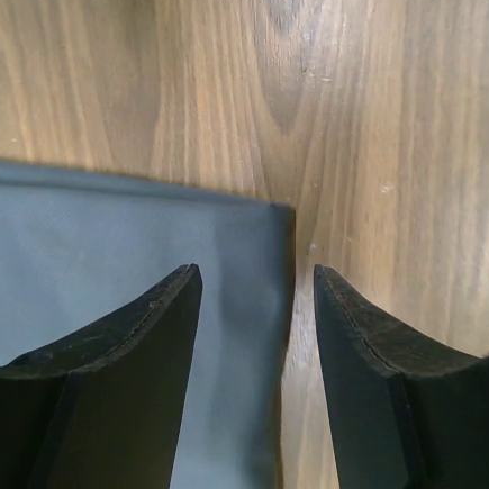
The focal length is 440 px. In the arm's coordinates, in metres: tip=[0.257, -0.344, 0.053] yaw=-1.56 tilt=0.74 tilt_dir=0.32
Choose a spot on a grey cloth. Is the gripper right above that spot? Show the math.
Grey cloth: at (26, 253)
Where the gripper would land: (280, 250)
Error right in the image ≈ -0.128 m
Error up in the image ≈ -0.008 m
Image right, in the arm's axes = (cos(yaw), sin(yaw)) = (cos(-1.56), sin(-1.56)) = (0.011, -1.000)
Image up, in the arm's axes = (-sin(yaw), cos(yaw)) = (1.000, 0.011)
Move = error right × image right + error up × image up = -0.128 × (0.011, -1.000) + (-0.008) × (1.000, 0.011) = (-0.009, 0.128) m
New position = tip + move = (0.257, -0.344) + (-0.009, 0.128) = (0.248, -0.216) m
Distance to move = √((-0.009)² + 0.128²) = 0.128 m
Lined up (within 0.02 m)? 0.128 ≥ 0.02, so no
